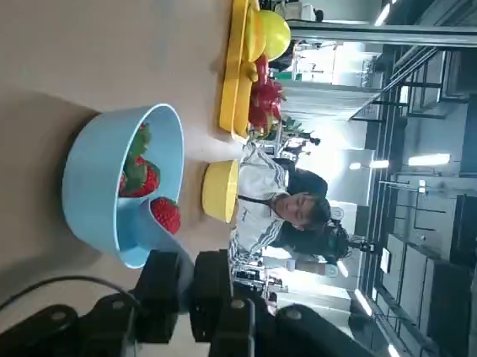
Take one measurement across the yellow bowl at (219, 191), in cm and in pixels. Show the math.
Actual span ≈ 10.1 cm
Edge pixels: (217, 219), (221, 162)
Apparent span = √((221 − 217)² + (219 − 162)²) = 57 px
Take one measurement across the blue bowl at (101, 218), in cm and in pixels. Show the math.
Actual span ≈ 9.7 cm
Edge pixels: (93, 246), (153, 106)
Apparent span = √((153 − 93)² + (246 − 106)²) = 152 px
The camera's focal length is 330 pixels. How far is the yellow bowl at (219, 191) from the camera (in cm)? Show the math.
Distance = focal length × actual span / apparent span = 330 × 10.1 / 57 = 58.5 cm
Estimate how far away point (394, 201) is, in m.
6.120
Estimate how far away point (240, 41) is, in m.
0.617
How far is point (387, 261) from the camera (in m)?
6.050
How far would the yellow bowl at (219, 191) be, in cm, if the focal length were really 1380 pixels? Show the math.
Distance = focal length × actual span / apparent span = 1380 × 10.1 / 57 = 244.5 cm
